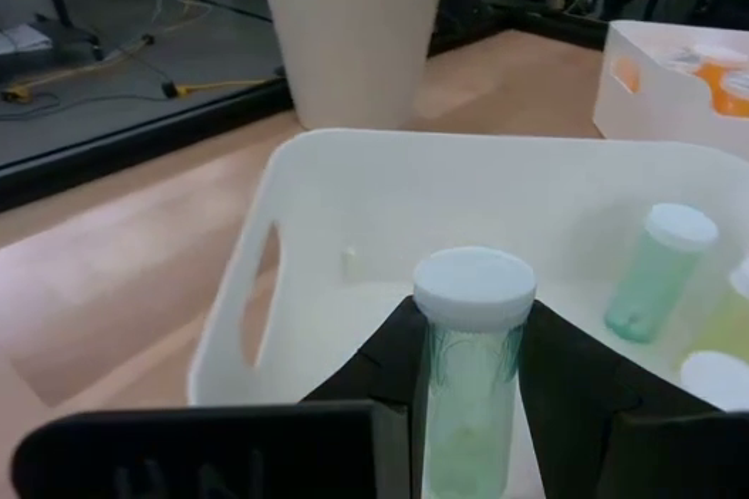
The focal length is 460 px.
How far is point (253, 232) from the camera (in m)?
0.141
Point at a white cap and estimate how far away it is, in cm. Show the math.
Position in the image: (476, 283)
Edge pixels: (414, 290), (535, 290)
Apparent size = 535 - 414 = 121 px
Real size ≈ 2.5 cm
Distance from the camera = focal length * real size / apparent size = 460 * 2.5 / 121 = 9.5 cm
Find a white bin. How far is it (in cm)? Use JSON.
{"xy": [378, 198], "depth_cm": 20.4}
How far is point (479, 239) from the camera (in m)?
0.221
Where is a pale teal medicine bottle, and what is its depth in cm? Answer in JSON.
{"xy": [678, 235], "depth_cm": 18.0}
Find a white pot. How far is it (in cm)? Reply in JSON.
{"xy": [353, 30], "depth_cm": 29.4}
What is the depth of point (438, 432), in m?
0.103
